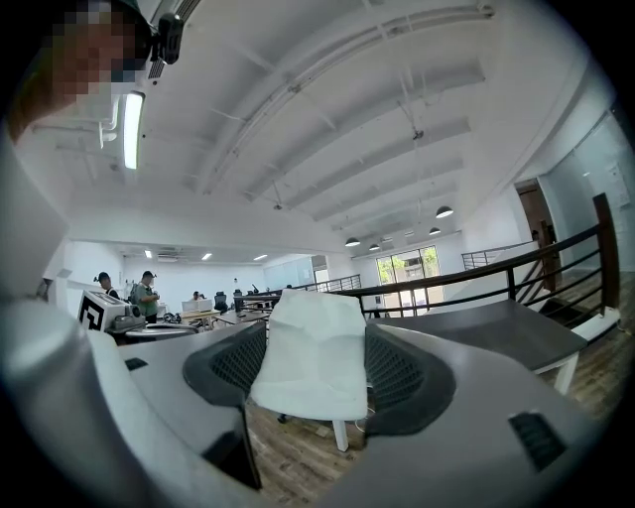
Of the two, pixel column 445, row 197 and pixel column 416, row 262, which is closest to the camera?

Pixel column 445, row 197

Estimate how far from the lens pixel column 214, row 285 is. No need to be exact.

~6.7 m

Where along the depth axis is pixel column 249, row 142, counting from the camera? No need to be exact.

~2.1 m

Estimate the real-world distance between pixel column 407, row 158 and pixel column 197, row 183. No need to be exact.

~5.2 m

Pixel column 249, row 142 is how far from pixel column 214, row 285? No need to be exact.

~7.0 m

Let me know how far beyond pixel column 197, row 183 pixel column 407, row 158 sits along the viewing direction. No need to be exact.

~0.6 m

